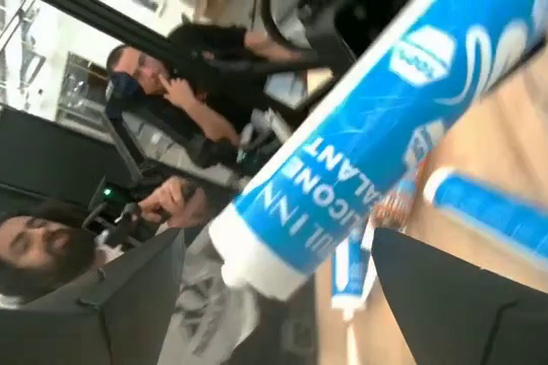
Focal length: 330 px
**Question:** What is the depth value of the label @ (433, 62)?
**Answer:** approximately 116 mm

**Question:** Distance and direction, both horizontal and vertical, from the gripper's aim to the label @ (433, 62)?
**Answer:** 55 mm right and 56 mm up

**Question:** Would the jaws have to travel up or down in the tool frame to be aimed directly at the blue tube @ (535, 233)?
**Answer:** down

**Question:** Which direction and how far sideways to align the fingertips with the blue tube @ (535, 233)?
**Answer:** 246 mm right

